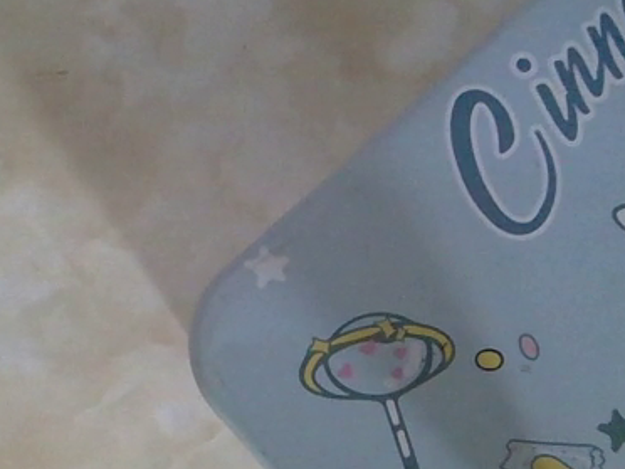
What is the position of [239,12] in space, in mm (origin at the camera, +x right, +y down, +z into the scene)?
(-21, -61, 186)

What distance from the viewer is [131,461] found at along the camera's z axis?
0.158 metres

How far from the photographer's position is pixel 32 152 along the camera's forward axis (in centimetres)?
17.1

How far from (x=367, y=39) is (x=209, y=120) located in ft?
0.162

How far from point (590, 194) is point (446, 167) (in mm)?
22

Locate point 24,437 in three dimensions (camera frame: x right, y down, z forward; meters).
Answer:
(-0.072, 0.051, 0.156)

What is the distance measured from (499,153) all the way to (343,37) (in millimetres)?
96

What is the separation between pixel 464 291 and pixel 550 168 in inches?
0.92

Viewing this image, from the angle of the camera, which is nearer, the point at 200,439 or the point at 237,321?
the point at 237,321

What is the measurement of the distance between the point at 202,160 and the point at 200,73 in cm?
2.5

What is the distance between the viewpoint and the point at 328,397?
95 millimetres

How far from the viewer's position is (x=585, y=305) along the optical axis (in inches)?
3.97

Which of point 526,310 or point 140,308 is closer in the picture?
point 526,310

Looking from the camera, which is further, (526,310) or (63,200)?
(63,200)

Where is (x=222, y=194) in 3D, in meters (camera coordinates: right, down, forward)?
(-0.024, -0.011, 0.175)

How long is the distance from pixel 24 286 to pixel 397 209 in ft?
0.355

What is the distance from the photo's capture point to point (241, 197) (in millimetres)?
175

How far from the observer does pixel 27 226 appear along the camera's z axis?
0.548 ft

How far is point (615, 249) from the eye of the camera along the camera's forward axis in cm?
10.3

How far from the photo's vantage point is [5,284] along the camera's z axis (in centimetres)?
16.3

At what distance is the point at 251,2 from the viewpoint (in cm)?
18.8
